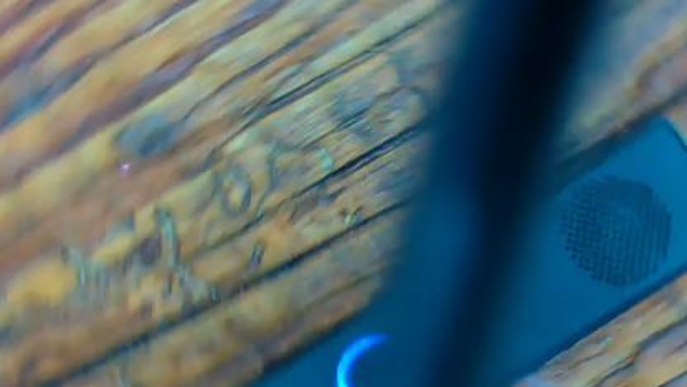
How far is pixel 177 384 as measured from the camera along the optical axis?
361 mm

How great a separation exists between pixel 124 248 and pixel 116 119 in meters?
0.063

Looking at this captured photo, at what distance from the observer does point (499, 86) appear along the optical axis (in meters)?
0.364

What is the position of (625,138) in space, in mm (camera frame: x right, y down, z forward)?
(137, -27, 360)

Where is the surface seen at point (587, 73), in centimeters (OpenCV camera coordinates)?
(11.9, -5.8, 36.3)

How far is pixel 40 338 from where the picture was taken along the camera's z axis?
366 millimetres

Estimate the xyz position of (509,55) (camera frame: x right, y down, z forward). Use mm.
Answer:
(81, -67, 365)

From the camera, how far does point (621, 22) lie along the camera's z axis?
1.194ft

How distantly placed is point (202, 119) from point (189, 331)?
0.103 metres

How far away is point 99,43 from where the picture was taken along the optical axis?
0.377 metres

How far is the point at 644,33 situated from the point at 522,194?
9.9cm

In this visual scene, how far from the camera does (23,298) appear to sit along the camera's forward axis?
0.368 m

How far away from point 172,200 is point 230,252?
38 millimetres

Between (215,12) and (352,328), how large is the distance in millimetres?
169

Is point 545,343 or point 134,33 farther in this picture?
point 134,33

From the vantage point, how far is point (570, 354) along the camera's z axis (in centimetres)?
35.2

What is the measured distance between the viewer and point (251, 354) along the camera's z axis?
36.0cm

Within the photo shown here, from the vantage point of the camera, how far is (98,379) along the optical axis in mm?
363

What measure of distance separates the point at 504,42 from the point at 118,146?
195 millimetres
